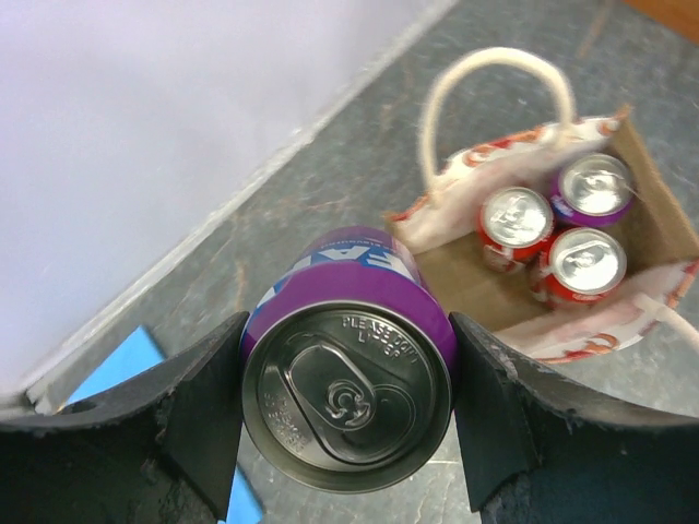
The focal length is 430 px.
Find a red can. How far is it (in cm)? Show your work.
Position in the image: (516, 217)
Edge pixels: (508, 188), (524, 264)
Apparent span = √((524 − 508)² + (264 − 188)²) = 78 px
Physical span ≈ 7.0 cm
Depth = focal length × physical span ÷ apparent span = 430 × 7.0 ÷ 78 = 38.6 cm
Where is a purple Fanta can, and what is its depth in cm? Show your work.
Position in the image: (347, 348)
Edge pixels: (245, 359), (457, 359)
Apparent span = 457 − 245 = 212 px
Physical span ≈ 5.5 cm
Depth = focal length × physical span ÷ apparent span = 430 × 5.5 ÷ 212 = 11.2 cm
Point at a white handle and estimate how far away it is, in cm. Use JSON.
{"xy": [518, 59], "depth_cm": 26.2}
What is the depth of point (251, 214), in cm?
56.2
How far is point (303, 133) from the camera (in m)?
0.546
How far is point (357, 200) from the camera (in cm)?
52.7
